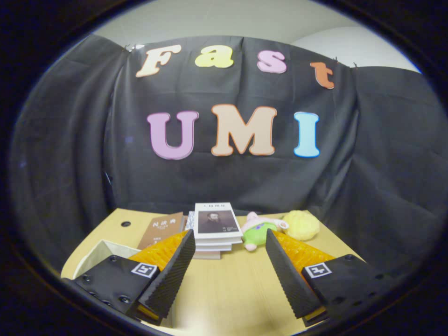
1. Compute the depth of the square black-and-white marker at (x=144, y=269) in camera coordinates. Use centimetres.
6.1
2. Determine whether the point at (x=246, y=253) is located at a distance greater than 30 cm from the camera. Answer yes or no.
Yes
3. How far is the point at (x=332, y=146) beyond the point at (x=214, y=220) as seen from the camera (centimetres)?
26.6
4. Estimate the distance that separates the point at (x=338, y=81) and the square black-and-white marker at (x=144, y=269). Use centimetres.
146.9
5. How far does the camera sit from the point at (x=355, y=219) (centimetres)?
72.4
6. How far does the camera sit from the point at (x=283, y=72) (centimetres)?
78.6
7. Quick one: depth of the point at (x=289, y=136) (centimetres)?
84.6
